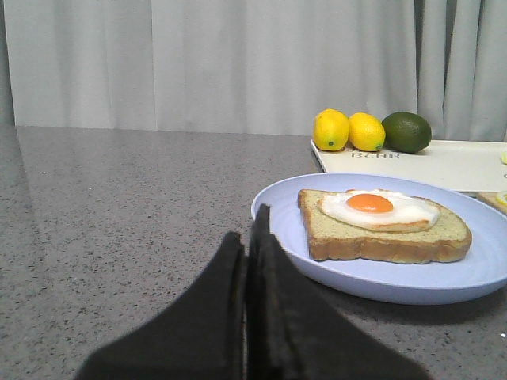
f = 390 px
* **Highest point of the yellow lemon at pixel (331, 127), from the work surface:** 6 centimetres
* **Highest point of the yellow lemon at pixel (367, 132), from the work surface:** 6 centimetres
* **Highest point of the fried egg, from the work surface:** 4 centimetres
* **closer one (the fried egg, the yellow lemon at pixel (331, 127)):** the fried egg
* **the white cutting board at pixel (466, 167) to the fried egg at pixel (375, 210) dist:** 33 centimetres
